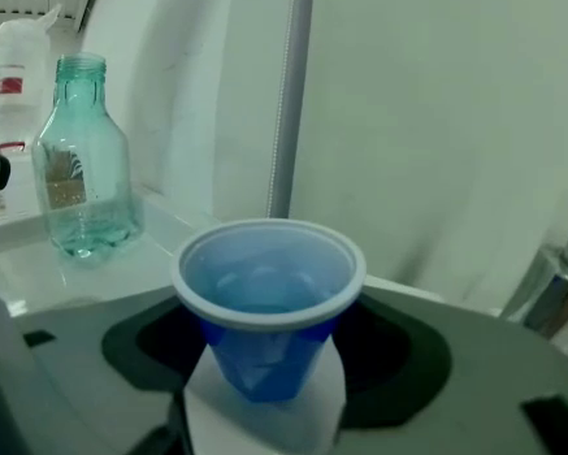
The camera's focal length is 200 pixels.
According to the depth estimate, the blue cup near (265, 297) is 4.3 inches from the camera.
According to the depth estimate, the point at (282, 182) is 11.2 inches from the camera.
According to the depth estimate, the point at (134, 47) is 9.2 inches from the camera.
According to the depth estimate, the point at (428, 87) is 6.5 inches from the camera.
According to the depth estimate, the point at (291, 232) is 3.8 inches from the camera.
